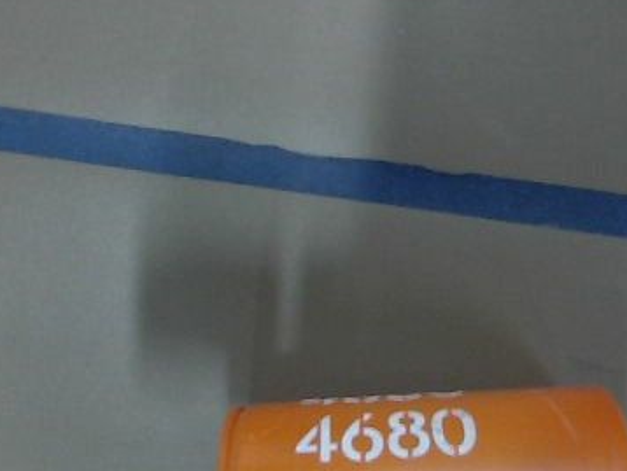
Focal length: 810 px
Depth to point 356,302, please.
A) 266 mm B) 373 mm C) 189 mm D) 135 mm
C)
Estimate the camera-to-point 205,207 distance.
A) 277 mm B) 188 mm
B)
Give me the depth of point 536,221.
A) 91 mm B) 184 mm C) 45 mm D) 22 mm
B)
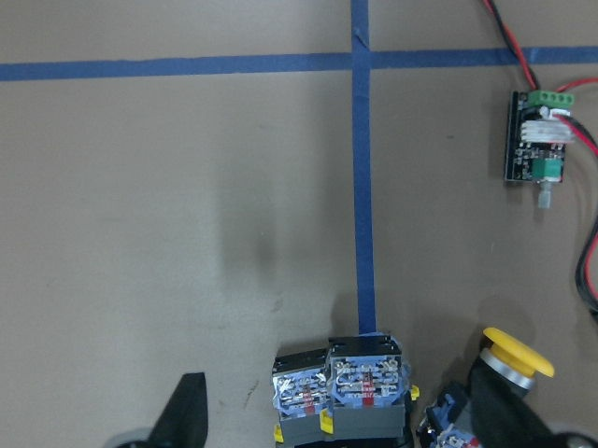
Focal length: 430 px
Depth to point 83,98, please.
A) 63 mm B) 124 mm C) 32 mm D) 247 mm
D)
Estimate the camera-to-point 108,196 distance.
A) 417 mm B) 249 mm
B)
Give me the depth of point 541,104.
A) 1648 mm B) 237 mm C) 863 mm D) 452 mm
B)
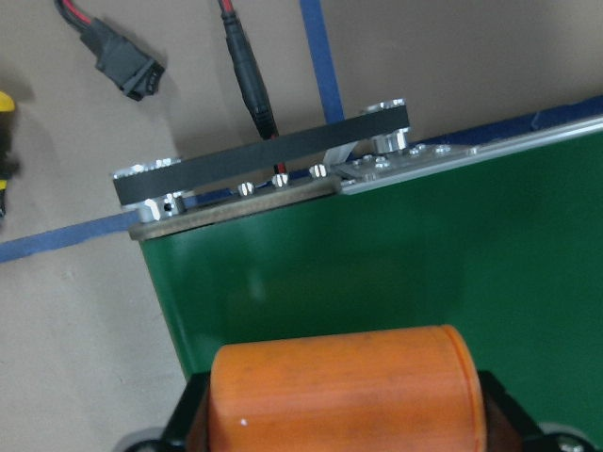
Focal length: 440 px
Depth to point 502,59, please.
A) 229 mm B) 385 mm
A)
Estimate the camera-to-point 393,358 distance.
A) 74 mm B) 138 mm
B)
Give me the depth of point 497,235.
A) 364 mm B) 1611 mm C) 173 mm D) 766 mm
C)
